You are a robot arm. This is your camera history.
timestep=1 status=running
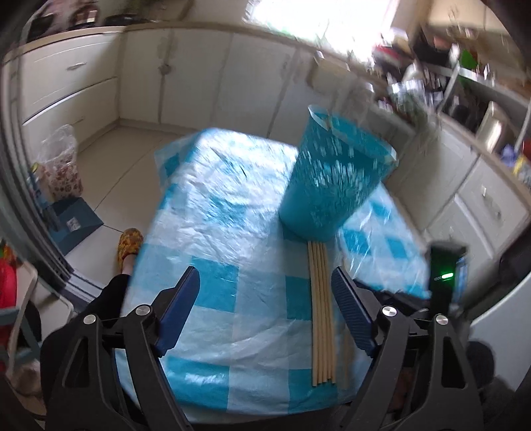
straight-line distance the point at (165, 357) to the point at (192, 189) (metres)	0.22
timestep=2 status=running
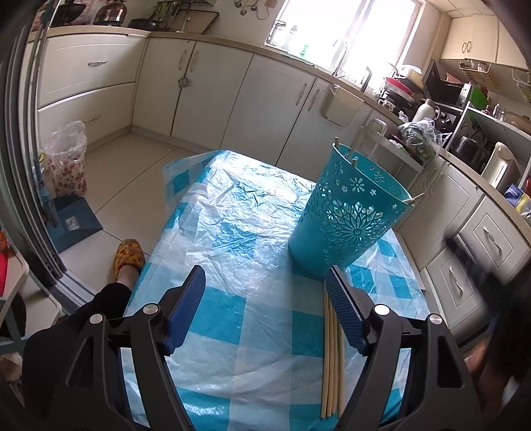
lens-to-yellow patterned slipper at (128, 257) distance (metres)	0.51
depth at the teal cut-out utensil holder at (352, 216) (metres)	0.20
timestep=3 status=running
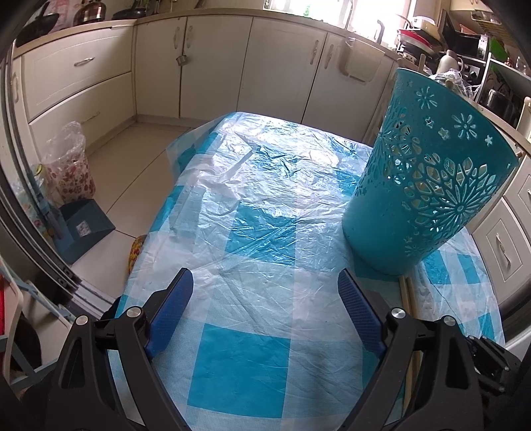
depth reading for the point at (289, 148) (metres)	0.27
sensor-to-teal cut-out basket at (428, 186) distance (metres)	0.10
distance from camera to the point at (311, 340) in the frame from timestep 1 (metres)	0.18
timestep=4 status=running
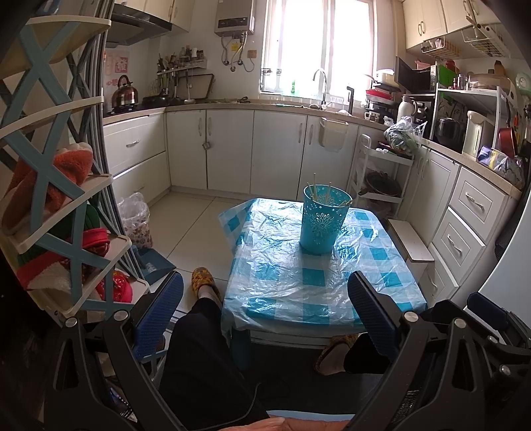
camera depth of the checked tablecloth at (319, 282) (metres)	0.45
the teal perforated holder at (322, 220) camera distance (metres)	0.48
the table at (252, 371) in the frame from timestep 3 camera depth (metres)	0.09
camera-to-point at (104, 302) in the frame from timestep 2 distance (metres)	0.33
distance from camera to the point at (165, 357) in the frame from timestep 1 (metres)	0.13
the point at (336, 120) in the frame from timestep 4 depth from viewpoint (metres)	1.21
